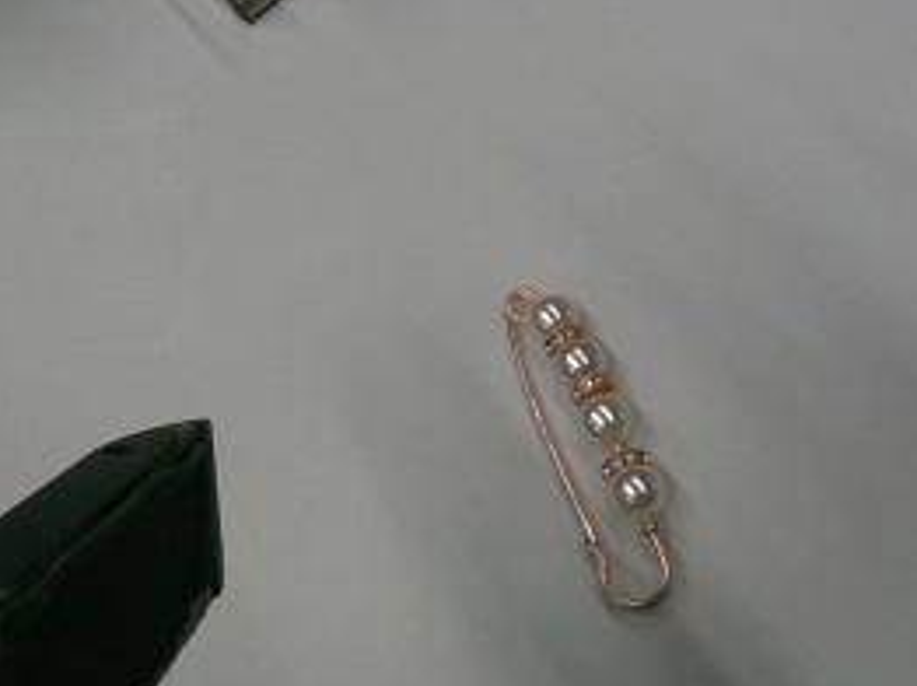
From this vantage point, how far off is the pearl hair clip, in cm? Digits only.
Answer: 17.5
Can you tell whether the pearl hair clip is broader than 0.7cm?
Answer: Yes
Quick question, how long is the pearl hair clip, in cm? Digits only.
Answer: 7.5
